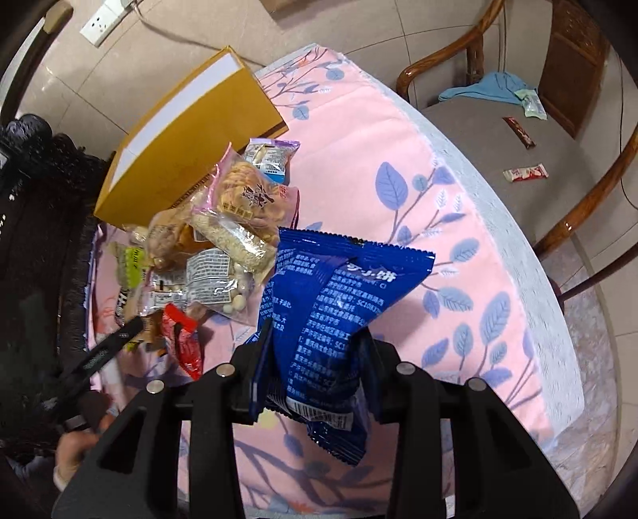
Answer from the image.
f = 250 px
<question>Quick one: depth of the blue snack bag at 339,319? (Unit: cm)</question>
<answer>9.5</answer>
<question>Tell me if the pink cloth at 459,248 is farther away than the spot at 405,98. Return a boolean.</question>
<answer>False</answer>
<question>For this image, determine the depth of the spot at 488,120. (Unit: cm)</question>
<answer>45.0</answer>
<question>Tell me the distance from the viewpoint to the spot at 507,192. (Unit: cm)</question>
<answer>39.2</answer>
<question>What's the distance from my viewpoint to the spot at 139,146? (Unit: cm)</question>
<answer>39.9</answer>
